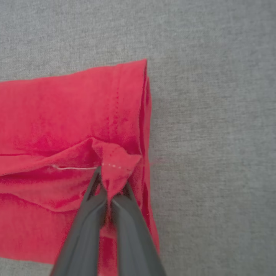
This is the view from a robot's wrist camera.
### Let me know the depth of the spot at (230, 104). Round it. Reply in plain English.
The distance between the lens and the spot at (230, 104) is 0.12 m.

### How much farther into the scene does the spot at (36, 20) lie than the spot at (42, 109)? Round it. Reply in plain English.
The depth of the spot at (36, 20) minus the depth of the spot at (42, 109) comes out to 0.03 m.

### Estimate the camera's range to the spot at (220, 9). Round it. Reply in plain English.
From where the picture was taken, the spot at (220, 9) is about 0.13 m away.

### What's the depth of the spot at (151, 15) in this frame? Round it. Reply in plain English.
The spot at (151, 15) appears at a camera distance of 0.13 m.

